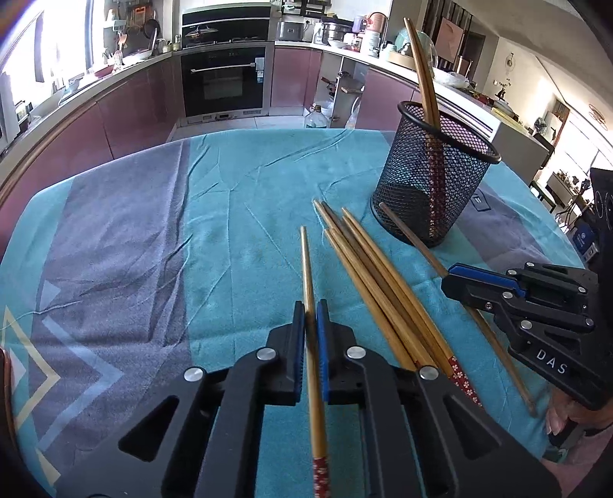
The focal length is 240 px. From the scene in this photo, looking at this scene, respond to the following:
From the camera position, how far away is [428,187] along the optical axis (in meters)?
0.143

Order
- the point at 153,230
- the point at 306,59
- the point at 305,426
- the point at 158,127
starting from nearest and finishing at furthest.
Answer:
the point at 305,426 → the point at 153,230 → the point at 158,127 → the point at 306,59

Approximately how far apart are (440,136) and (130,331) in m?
0.221

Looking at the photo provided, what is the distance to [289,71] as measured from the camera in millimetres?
1732

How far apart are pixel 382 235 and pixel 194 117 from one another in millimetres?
2335

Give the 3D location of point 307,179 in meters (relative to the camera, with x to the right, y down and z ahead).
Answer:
(-0.001, -0.063, 0.218)

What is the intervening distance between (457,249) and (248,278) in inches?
7.19

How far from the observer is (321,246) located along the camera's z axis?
170mm

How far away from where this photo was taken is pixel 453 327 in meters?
0.138

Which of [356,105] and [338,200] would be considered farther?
[356,105]

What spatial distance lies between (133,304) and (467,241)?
0.287 meters

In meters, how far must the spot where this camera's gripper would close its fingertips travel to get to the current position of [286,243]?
0.054

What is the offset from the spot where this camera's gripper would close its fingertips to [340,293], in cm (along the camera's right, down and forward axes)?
(2.1, -0.5, 1.7)

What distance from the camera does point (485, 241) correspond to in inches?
7.92

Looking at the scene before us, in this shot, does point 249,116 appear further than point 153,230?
Yes

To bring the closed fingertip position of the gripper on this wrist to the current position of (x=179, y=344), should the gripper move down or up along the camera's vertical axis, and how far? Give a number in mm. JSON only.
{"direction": "down", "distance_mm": 20}

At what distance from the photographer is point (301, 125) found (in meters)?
1.975

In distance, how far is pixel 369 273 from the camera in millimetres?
151

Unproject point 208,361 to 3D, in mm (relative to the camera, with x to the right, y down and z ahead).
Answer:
(-54, 62, 108)

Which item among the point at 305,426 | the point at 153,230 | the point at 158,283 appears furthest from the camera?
the point at 153,230

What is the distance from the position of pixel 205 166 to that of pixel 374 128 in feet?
3.733

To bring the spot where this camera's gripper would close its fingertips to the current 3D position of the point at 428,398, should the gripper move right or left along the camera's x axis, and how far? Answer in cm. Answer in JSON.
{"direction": "right", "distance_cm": 3.7}

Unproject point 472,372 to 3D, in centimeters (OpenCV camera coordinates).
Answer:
(11.4, 8.7, 11.6)

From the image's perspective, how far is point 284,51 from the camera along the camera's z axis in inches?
61.10

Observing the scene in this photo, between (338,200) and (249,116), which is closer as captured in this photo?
(338,200)

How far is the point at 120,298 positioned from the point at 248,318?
93 millimetres

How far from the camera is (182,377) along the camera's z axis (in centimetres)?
6.0
